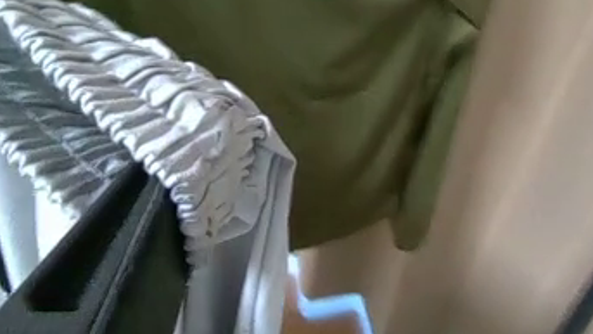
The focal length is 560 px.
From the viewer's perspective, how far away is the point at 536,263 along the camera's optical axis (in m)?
0.813

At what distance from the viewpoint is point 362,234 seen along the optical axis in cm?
97.0

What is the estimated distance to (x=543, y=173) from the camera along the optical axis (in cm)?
72.6

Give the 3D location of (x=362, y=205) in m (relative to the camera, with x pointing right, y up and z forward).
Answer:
(0.105, -0.060, 0.861)

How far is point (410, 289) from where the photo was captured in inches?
38.95

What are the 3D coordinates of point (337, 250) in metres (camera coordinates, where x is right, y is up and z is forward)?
(0.080, -0.153, 1.028)

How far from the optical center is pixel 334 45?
2.072 ft

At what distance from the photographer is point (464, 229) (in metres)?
0.854

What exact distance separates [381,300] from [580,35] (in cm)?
61.1

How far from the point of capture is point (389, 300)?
1.019 meters

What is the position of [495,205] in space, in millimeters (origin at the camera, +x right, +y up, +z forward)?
(297, -57, 796)

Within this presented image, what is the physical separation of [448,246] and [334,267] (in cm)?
24.4

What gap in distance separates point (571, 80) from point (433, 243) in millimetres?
377

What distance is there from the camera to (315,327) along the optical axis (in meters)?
1.037

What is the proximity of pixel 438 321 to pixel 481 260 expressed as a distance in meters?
0.193

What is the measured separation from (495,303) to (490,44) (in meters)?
0.449

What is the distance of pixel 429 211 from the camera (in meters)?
0.860
